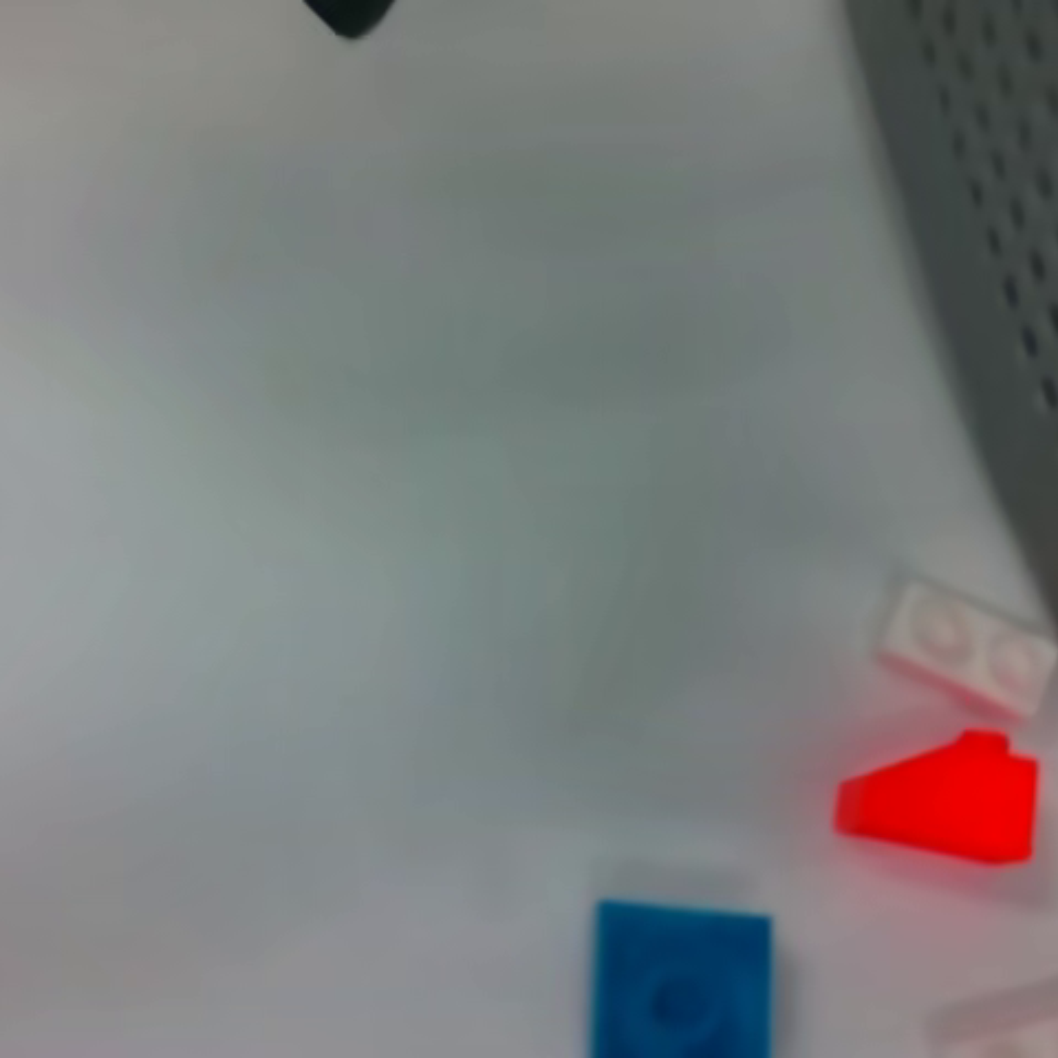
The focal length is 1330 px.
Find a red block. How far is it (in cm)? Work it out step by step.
Location: (942, 801)
Edge pixels: (932, 850), (942, 745)
Apparent size = √((942 - 932)² + (850 - 745)²) = 105 px
True size ≈ 2.0 cm
Depth = focal length × true size / apparent size = 1330 × 2.0 / 105 = 25.3 cm
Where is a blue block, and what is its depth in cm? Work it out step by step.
Location: (682, 979)
Edge pixels: (594, 978), (772, 978)
Apparent size = 772 - 594 = 178 px
True size ≈ 3.4 cm
Depth = focal length × true size / apparent size = 1330 × 3.4 / 178 = 25.4 cm
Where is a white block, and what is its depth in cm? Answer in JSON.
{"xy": [964, 640], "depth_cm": 27.8}
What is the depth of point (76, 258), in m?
0.299
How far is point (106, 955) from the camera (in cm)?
25.7
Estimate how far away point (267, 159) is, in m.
0.306
